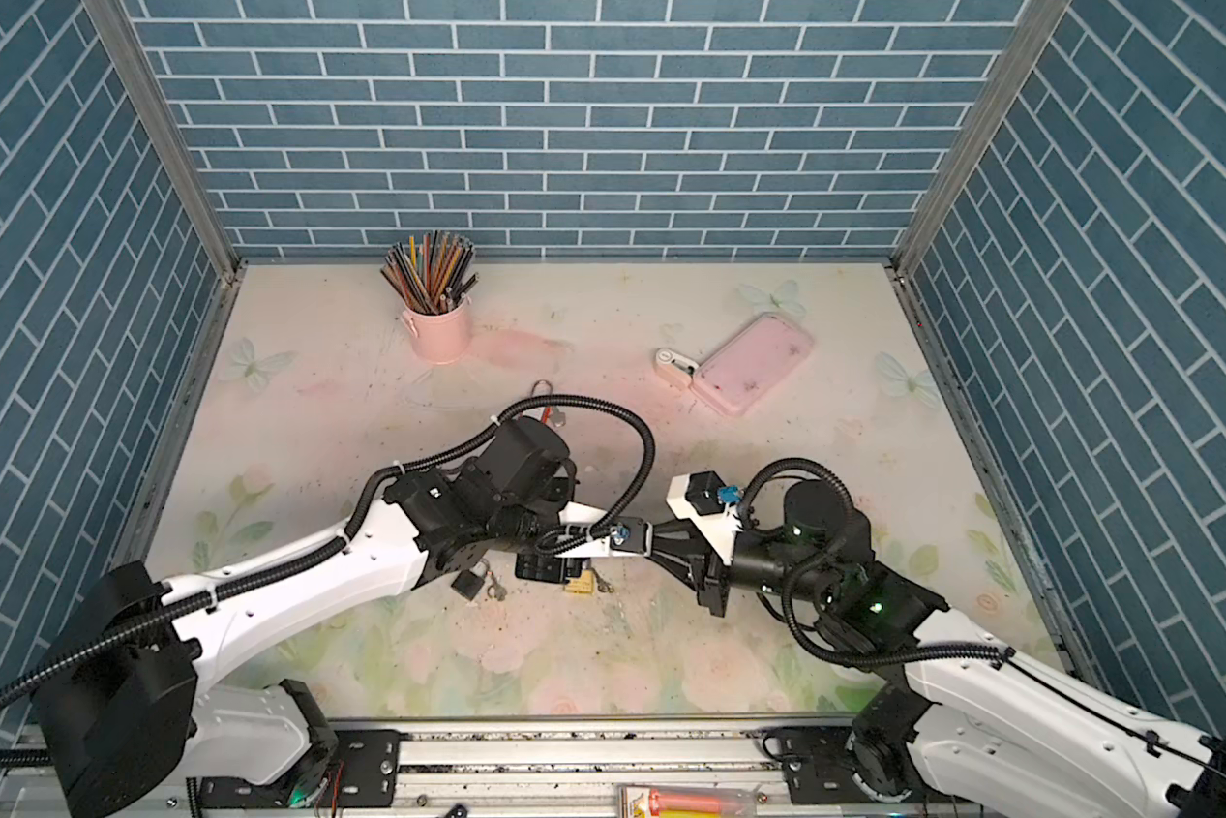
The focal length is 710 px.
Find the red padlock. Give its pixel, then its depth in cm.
(551, 415), 103.8 cm
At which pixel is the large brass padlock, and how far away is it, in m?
(588, 581), 0.885 m
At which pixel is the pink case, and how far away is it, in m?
(747, 369), 1.082 m
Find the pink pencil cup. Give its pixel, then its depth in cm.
(438, 338), 104.3 cm
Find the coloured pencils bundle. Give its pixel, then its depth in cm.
(433, 272), 105.4 cm
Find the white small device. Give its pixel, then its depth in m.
(664, 356), 1.080 m
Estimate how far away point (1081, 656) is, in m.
0.880
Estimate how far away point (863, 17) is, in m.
0.942
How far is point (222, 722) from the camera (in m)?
0.522
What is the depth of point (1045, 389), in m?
0.936
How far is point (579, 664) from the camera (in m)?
0.824
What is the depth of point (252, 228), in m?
1.220
